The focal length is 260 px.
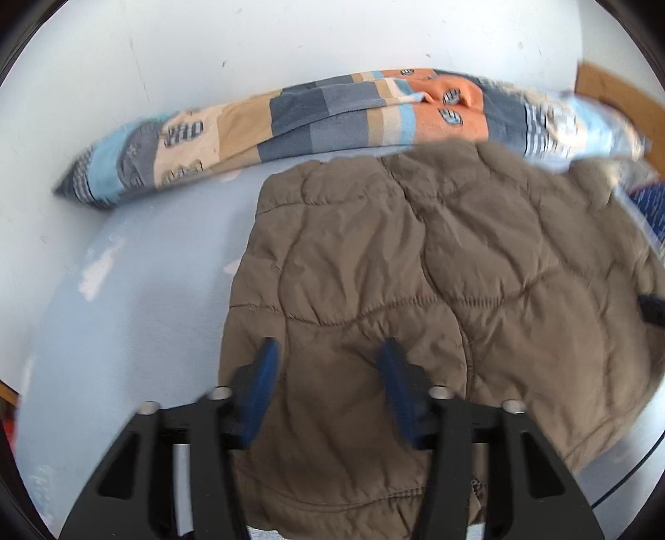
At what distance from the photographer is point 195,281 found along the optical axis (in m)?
0.285

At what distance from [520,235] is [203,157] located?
0.534m

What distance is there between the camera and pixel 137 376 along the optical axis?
0.205 m

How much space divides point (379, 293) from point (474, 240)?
0.062 metres

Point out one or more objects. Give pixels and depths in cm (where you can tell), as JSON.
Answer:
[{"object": "white wall", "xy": [249, 42]}, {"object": "light blue bed sheet", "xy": [137, 291], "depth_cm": 29.1}, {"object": "brown quilted jacket", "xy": [416, 258], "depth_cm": 13.3}, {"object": "patchwork pillow", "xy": [333, 121], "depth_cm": 41.3}]

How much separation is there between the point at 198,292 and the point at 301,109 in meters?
0.378

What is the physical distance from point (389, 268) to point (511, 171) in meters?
0.130

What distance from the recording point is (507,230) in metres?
0.122

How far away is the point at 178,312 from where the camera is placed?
0.257 m

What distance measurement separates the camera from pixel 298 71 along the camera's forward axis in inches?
25.87

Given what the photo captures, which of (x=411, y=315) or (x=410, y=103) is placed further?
(x=410, y=103)

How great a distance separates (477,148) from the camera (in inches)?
6.72

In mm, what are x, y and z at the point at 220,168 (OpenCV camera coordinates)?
(-230, -225, 462)

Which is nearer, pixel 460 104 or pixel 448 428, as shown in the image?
pixel 448 428

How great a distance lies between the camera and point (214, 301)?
26.0 centimetres

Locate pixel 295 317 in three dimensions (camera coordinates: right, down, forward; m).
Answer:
(-0.020, 0.022, 0.141)

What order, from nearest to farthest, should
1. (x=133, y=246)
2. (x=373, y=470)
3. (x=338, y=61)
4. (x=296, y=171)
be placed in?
(x=373, y=470) → (x=296, y=171) → (x=133, y=246) → (x=338, y=61)

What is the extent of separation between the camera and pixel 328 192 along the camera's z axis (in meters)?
0.188
